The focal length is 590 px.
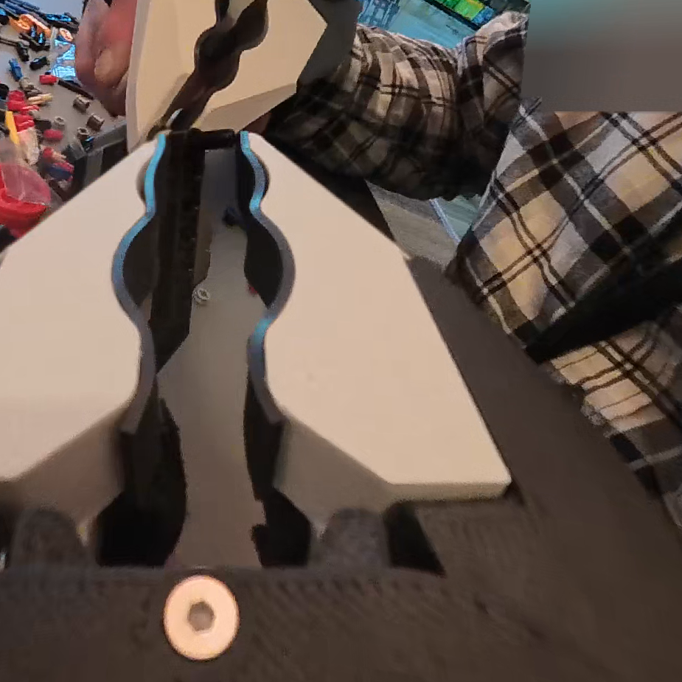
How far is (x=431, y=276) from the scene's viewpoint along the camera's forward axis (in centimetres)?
9.7

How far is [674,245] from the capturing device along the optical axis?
0.282 m

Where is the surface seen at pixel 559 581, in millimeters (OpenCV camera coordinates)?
(19, 20, 68)

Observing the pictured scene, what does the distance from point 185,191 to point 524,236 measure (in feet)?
0.750

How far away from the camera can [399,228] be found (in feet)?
1.894

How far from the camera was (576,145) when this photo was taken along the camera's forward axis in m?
0.323

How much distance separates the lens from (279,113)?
0.372 metres

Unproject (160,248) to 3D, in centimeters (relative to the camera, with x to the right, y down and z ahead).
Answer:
(-4.6, -2.4, 14.4)

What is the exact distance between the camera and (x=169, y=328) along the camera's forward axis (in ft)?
0.485

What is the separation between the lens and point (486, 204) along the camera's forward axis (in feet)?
1.168

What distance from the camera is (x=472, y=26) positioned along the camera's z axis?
4693 millimetres
